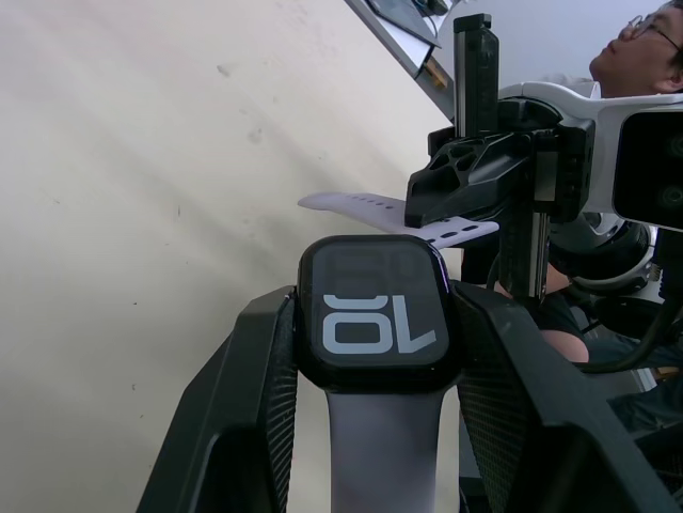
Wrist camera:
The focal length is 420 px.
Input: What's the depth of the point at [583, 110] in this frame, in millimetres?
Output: It's about 161 millimetres away.
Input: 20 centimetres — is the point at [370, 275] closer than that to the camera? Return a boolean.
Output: true
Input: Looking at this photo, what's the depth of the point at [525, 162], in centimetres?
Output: I'd estimate 15.6 centimetres.
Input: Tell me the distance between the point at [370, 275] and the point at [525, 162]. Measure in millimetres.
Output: My estimate is 94 millimetres.
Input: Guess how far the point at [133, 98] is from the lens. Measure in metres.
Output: Roughly 0.222 metres.
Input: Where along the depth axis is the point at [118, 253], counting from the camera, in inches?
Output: Maybe 7.0 inches.
